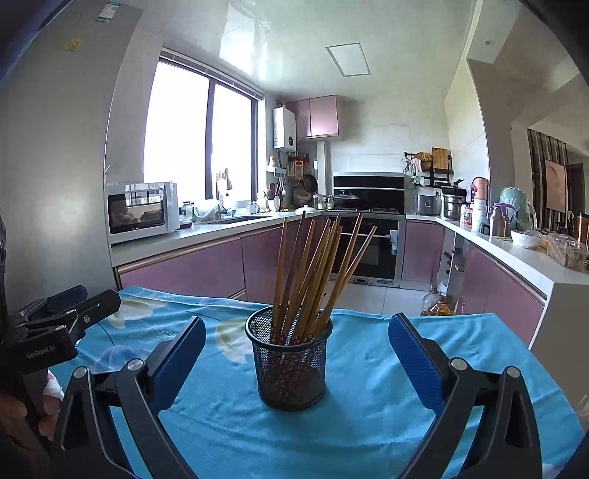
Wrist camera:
Measured from the camera, pixel (143, 304) is 441 mm away.
The camera is separated from pixel (428, 274) by 2114 mm.
The image puts pixel (416, 112) at a depth of 2152 mm.
Of pixel (376, 321) and pixel (107, 252), the one with the larger depth is pixel (107, 252).
The depth of pixel (207, 410) is 201 mm.
The estimated distance from pixel (416, 112) to pixel (440, 245) is 1729 mm.
Seen from the camera, pixel (440, 245) lies at a depth of 1970 mm.
